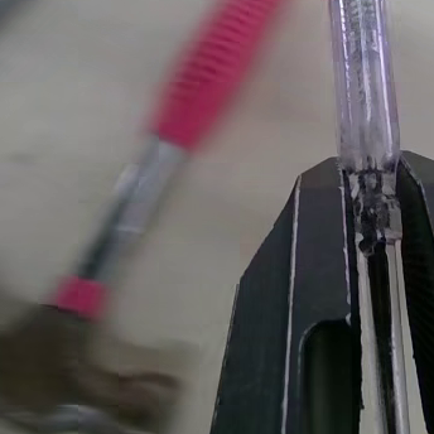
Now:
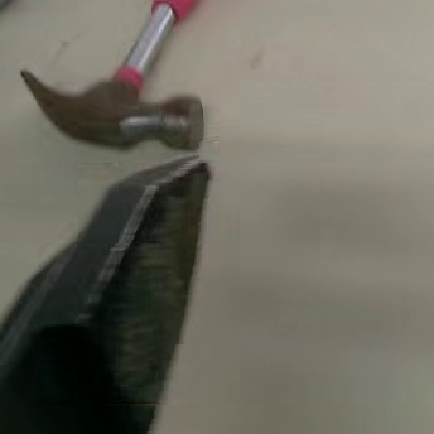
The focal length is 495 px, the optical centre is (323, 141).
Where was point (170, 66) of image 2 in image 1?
[159, 251]
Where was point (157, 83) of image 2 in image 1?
[132, 286]
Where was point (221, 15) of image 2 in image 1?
[248, 153]
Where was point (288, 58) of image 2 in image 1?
hidden
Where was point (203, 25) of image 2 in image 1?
[220, 170]
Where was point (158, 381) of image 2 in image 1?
on the gripper
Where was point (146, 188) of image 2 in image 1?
on the gripper
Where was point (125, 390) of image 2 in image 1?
on the gripper
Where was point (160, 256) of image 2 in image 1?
on the gripper
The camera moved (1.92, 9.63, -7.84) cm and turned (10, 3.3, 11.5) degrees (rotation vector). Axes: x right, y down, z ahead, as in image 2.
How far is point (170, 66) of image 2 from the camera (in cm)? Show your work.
Same point in image 1: (159, 251)
Lens distortion: small
Corrected for the turn = (159, 251) rotated by (-10, -3.3, -11.5) degrees = (152, 386)
Shift in y = 386 - 66 = 320 px
Pixels from centre = 386 - 141 = 245 px
Depth = (focal length * move down - pixels from centre * move ahead) / shift = (495 * 9.63 - 245 * (-7.84)) / 320 = (4766.85 - (-1920.8)) / 320 = 6687.65 / 320 = 20.9 cm
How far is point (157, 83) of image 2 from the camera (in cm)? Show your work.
Same point in image 1: (132, 286)
Lens distortion: small
Corrected for the turn = (132, 286) rotated by (-10, -3.3, -11.5) degrees = (128, 434)
Shift in y = 434 - 83 = 351 px
Pixels from centre = 434 - 141 = 293 px
Depth = (focal length * move down - pixels from centre * move ahead) / shift = (495 * 9.63 - 293 * (-7.84)) / 351 = (4766.85 - (-2297.12)) / 351 = 7063.97 / 351 = 20.1 cm
